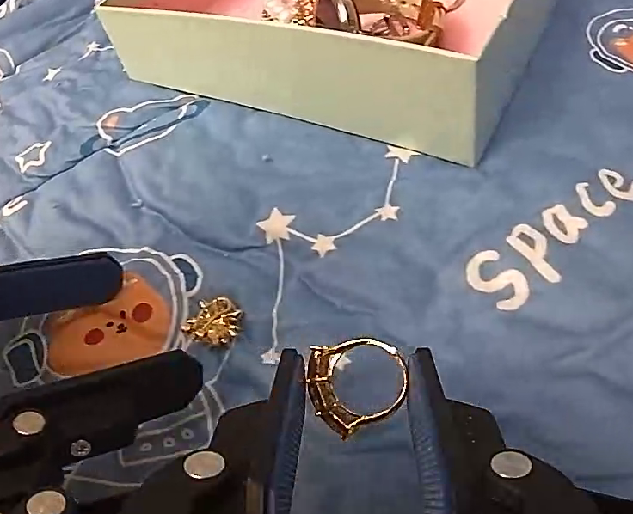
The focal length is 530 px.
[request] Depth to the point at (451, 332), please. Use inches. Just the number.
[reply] 5.9
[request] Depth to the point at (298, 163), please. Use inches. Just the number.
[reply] 7.9
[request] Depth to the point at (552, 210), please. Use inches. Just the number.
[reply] 6.4
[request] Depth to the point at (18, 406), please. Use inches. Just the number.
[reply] 3.9
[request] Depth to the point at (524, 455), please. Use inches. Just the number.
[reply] 3.2
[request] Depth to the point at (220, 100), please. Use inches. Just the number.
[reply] 9.5
